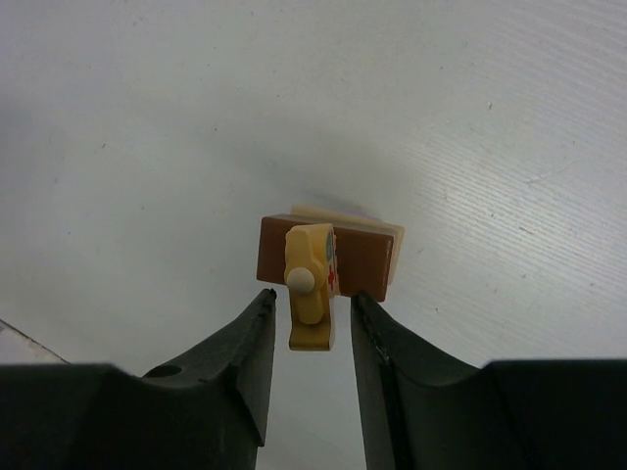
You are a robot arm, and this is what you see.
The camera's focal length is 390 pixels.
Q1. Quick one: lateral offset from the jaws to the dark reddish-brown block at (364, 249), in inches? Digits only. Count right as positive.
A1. 0.9

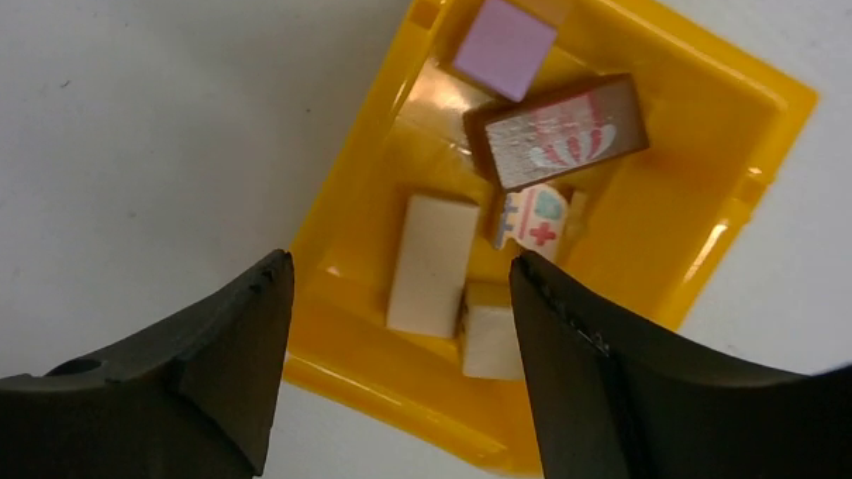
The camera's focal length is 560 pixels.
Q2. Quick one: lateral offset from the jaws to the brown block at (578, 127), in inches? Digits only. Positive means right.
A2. 2.6

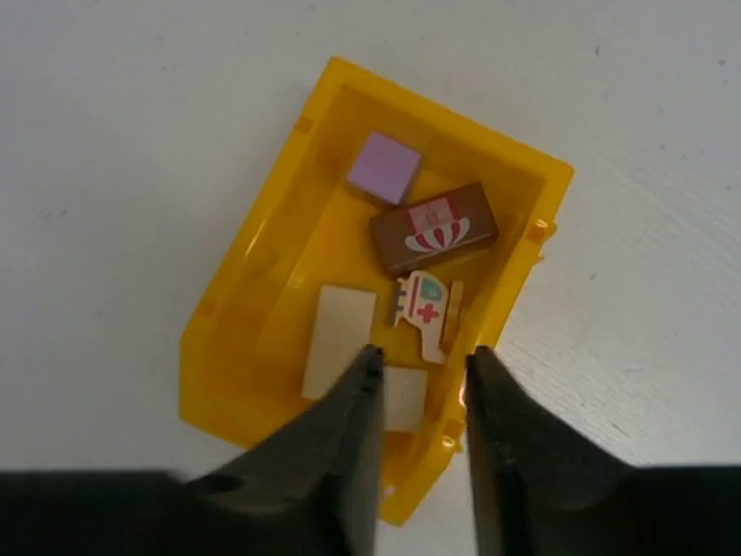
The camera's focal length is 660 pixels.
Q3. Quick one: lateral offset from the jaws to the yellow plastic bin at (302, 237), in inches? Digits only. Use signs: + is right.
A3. -2.5

